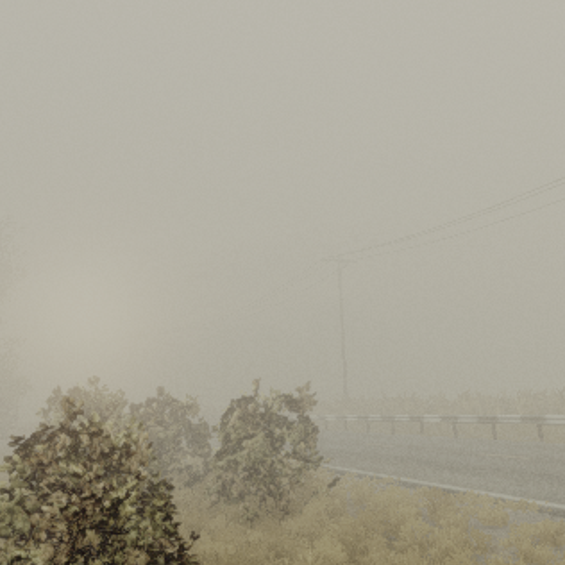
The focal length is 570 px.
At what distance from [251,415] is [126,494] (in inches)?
263

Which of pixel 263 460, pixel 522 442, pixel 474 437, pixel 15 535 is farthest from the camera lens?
pixel 474 437

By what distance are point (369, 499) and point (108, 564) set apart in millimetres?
7868

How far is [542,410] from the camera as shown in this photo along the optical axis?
86.3 feet

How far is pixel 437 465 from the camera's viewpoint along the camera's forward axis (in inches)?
654

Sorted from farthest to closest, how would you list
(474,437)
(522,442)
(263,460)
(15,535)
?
(474,437) → (522,442) → (263,460) → (15,535)

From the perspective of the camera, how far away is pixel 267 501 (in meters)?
12.4

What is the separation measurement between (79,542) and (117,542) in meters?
0.59

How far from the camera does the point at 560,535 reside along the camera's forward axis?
949cm

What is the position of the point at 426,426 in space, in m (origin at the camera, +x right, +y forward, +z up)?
(7.09, 30.07, -7.54)

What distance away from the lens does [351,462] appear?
1884cm

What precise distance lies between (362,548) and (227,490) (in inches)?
186

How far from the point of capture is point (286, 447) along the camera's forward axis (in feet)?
79.9

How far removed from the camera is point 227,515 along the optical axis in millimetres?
11953

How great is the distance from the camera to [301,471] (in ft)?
41.1

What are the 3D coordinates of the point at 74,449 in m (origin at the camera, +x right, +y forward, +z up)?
(-2.65, 6.77, -2.13)

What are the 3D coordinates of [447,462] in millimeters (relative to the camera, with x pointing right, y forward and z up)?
(4618, 16970, -5281)

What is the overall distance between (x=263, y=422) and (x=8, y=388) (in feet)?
104

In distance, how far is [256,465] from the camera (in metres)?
11.4

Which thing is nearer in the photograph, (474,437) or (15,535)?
(15,535)

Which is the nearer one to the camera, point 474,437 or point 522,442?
point 522,442

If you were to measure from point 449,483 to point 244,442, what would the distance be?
563 cm
